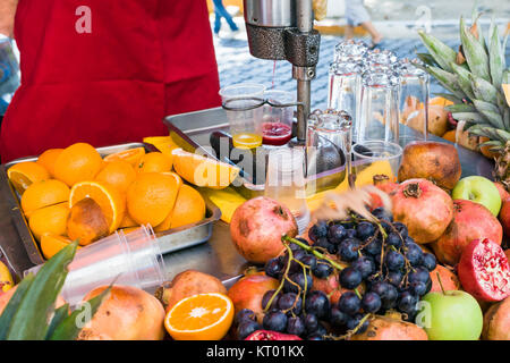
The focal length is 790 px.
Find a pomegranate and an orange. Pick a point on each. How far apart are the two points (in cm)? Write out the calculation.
Pomegranate: at (391, 330), depth ≈ 78.1 cm
Orange: at (200, 318), depth ≈ 81.8 cm
Offset in the image plane ≈ 19.2 cm
Depth offset = 81.8 - 78.1 = 3.7 cm
Straight-line distance = √(offset in the image plane² + depth offset²) = √(19.2² + 3.7²) = 19.6 cm
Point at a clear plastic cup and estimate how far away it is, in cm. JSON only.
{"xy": [115, 264], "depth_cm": 92.1}
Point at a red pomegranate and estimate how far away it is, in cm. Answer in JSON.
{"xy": [466, 230], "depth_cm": 95.4}
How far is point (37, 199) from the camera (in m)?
1.17
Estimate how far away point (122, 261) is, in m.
0.92
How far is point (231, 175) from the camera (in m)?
1.22
